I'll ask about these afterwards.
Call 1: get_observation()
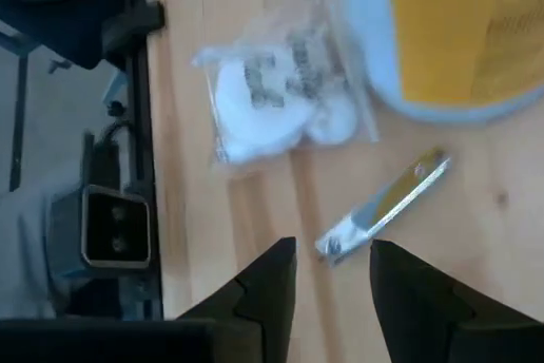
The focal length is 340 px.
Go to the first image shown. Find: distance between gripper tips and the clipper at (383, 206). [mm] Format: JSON {"estimate_mm": 73}
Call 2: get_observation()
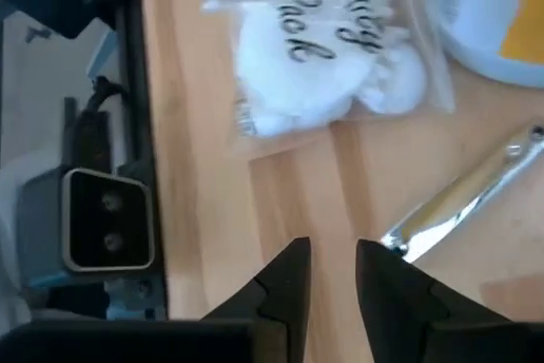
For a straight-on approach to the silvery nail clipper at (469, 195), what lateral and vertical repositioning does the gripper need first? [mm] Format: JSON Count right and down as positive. {"right_mm": 55, "down_mm": -7}
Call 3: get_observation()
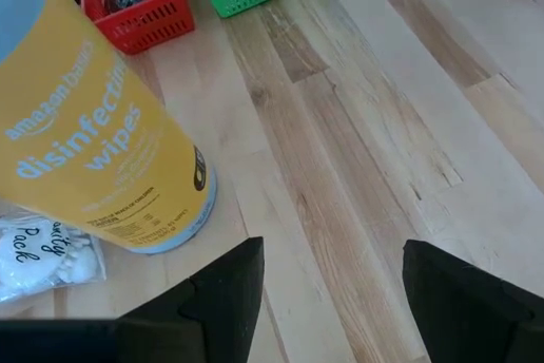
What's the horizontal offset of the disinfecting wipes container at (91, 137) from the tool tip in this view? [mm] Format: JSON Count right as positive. {"right_mm": -117}
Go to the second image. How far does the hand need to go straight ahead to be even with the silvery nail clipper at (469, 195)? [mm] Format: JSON {"estimate_mm": 29}
